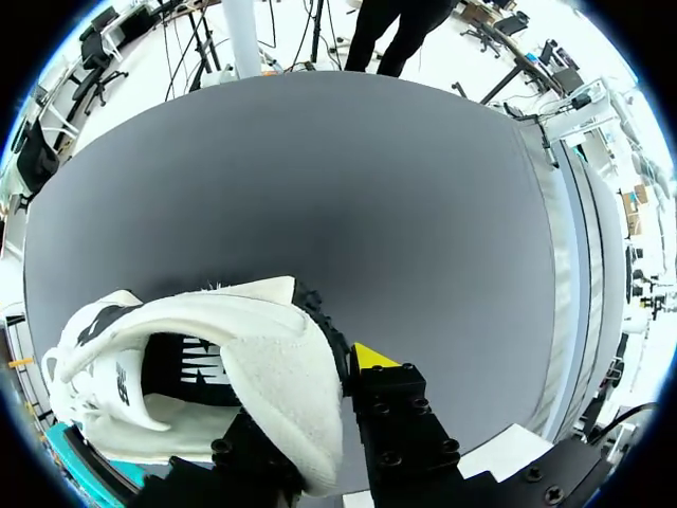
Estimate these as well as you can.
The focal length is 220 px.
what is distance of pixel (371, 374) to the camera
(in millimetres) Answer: Close to 86 mm.
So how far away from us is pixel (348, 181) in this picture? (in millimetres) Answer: Its depth is about 252 mm.
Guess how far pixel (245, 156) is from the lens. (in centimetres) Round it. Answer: About 24 cm.
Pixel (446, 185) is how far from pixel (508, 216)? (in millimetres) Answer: Close to 136 mm.
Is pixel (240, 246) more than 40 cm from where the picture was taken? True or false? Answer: False.
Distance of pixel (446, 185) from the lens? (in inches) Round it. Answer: Maybe 11 in.
